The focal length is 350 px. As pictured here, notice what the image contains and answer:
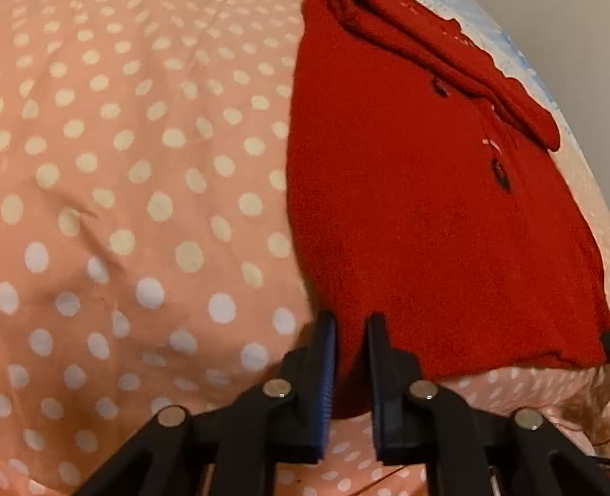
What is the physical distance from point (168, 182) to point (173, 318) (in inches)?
1.92

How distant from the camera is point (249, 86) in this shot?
0.15 meters

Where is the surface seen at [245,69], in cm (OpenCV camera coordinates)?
(-3.3, -9.1, 15.9)

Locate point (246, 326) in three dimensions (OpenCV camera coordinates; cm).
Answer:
(-1.9, 2.5, 10.9)

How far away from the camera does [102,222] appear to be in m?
0.10

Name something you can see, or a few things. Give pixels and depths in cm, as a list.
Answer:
- red knit sweater (416,201): 16.8 cm
- polka-dot bed (78,166): 10.3 cm

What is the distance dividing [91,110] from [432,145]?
189 millimetres

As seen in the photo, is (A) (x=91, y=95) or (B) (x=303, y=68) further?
(B) (x=303, y=68)

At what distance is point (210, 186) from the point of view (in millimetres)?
124

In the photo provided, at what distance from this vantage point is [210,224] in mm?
118

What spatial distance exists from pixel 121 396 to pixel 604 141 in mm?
1754

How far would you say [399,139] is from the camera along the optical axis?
0.18 metres

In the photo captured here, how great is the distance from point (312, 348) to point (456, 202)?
13.1 centimetres

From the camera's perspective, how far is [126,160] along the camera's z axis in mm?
113

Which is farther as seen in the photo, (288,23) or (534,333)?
(288,23)

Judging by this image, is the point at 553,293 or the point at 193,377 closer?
the point at 193,377

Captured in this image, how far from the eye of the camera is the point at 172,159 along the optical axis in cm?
12.1

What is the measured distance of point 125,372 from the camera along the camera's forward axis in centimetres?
9.5
